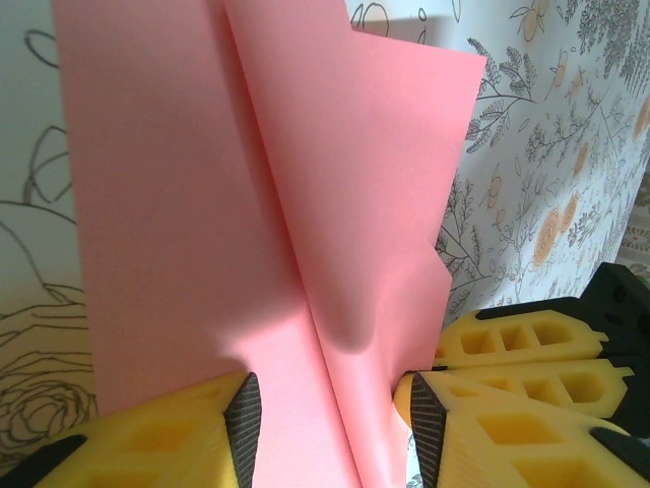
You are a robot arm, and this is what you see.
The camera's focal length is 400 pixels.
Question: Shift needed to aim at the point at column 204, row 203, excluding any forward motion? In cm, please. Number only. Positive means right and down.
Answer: (-2.4, -4.7)

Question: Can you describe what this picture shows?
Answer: A gripper with yellow fingers and black ribbed tips is at a sheet of pink paper that is partly folded over, on a white surface printed with plants and line drawings.

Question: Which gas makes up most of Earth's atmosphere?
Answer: Nitrogen

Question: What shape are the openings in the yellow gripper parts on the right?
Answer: They are roughly four-sided, with slightly rounded corners.

